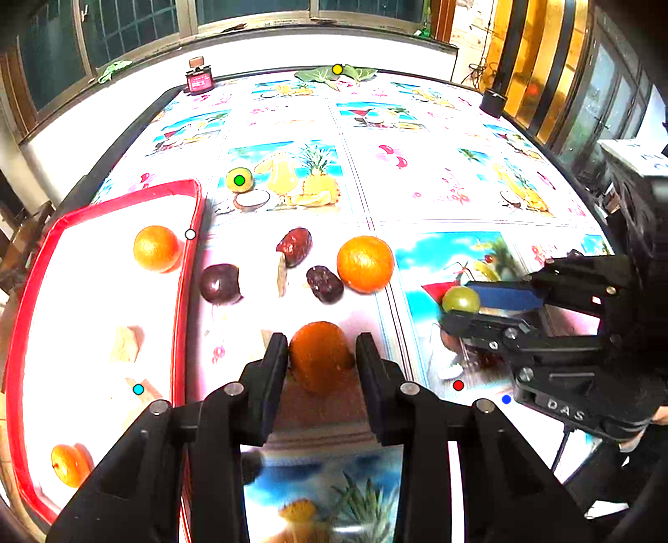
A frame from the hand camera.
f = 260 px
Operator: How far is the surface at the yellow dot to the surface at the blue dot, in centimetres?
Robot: 60cm.
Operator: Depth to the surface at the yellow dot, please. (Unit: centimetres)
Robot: 42cm.
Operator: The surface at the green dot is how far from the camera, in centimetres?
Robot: 21cm.
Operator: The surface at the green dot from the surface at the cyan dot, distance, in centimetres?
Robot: 18cm.
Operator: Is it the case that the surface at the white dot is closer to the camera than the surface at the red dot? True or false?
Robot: False.
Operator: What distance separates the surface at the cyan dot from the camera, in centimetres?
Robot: 11cm.
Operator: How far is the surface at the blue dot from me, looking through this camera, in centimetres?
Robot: 12cm.
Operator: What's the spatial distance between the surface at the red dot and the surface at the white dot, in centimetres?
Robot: 20cm.
